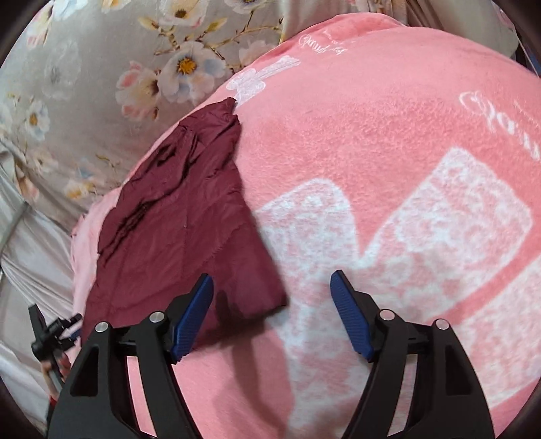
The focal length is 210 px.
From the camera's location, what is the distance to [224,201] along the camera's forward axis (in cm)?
20.0

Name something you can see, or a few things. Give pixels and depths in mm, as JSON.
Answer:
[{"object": "pink blanket", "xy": [355, 134], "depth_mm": 173}]

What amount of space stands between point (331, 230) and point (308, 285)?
0.04 metres

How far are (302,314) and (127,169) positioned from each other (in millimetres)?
876

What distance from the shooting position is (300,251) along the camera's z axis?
145 millimetres

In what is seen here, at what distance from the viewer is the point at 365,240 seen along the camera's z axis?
0.12 metres

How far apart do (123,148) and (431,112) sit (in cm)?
86.7

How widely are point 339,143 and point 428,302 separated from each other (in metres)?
0.15

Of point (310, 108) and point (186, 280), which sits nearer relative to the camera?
point (186, 280)

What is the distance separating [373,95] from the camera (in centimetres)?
19.0

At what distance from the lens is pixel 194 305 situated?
0.09 meters

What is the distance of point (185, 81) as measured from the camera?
526 millimetres

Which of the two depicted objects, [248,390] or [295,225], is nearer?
[248,390]

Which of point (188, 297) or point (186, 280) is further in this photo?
point (186, 280)

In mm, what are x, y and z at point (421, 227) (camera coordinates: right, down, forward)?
(93, 5, 105)

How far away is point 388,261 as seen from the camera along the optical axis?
107mm

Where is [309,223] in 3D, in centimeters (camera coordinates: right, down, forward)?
(2.9, 0.3, 15.3)

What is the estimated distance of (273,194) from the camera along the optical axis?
190 mm
